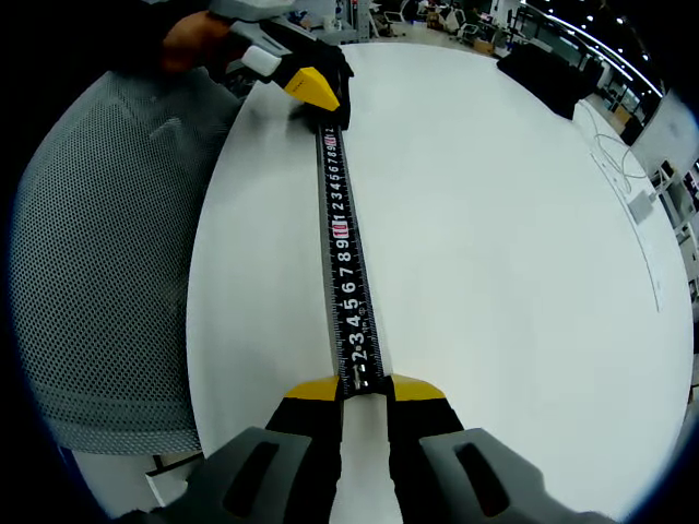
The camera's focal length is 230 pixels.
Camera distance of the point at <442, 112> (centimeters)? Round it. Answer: About 22 cm from the camera.
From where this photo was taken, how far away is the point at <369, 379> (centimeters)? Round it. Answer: Around 11 cm.
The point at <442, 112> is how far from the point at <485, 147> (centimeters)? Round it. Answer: That's roughly 7 cm.
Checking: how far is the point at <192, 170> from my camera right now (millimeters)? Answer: 191 mm or so.
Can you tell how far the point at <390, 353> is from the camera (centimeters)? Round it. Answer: Depth: 13 cm.
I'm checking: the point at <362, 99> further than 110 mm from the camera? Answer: Yep.
